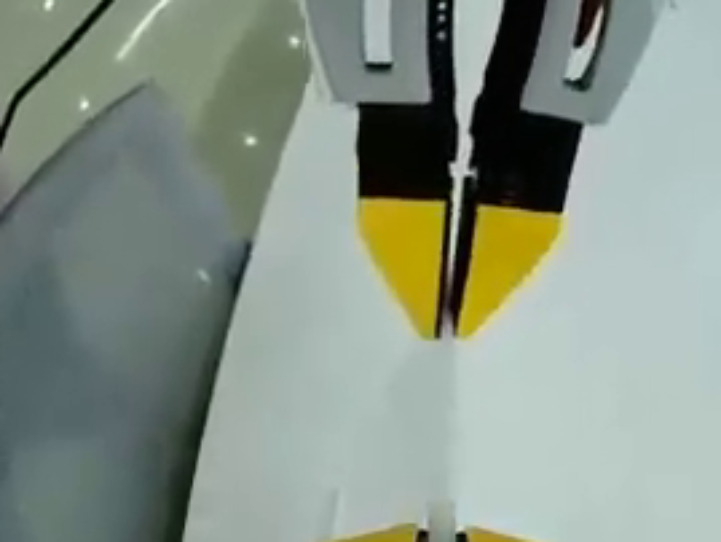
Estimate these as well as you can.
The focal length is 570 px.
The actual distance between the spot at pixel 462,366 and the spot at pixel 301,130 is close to 266 millimeters.
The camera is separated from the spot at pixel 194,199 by 395 millimeters.
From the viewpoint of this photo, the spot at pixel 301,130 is 525 millimeters away.
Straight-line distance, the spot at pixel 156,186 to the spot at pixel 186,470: 194 millimeters.
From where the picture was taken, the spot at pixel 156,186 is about 360 millimeters away.
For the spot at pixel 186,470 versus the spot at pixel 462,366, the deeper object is the spot at pixel 462,366.
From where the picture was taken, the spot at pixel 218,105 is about 1899 millimeters away.
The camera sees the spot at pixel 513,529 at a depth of 361 millimeters.
